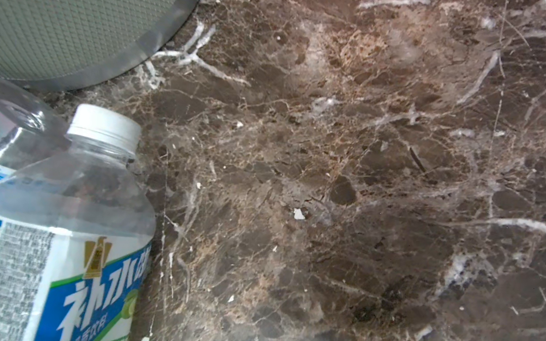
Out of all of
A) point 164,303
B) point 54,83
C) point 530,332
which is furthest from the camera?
point 54,83

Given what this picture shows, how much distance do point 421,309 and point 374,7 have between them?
18.4 centimetres

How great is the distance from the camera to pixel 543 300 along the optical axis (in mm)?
140

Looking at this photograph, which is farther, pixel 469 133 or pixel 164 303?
pixel 164 303

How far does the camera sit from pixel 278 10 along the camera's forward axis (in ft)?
0.719

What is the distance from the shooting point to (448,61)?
0.183 metres

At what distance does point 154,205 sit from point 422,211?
0.168m

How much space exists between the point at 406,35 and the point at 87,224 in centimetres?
20.6

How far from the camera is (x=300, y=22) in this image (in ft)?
0.700

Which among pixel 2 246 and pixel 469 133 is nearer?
pixel 2 246

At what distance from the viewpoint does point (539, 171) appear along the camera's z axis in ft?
0.510

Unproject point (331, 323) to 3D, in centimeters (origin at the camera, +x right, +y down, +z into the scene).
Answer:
(3.4, 8.3, 16.5)

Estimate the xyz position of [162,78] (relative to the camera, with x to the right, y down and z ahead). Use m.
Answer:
(-0.073, -0.058, 0.228)

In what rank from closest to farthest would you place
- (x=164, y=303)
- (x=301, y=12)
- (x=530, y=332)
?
(x=530, y=332)
(x=164, y=303)
(x=301, y=12)

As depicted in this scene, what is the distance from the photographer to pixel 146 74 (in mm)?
231

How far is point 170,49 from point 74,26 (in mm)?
52

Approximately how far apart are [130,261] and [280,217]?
8.3cm

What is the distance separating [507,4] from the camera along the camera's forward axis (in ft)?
0.599

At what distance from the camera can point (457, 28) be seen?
0.613ft

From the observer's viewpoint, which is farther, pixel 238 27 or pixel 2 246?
pixel 238 27

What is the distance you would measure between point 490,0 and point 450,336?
0.201 metres

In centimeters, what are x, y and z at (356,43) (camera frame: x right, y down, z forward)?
(5.7, -7.9, 20.1)

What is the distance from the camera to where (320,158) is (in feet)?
0.620
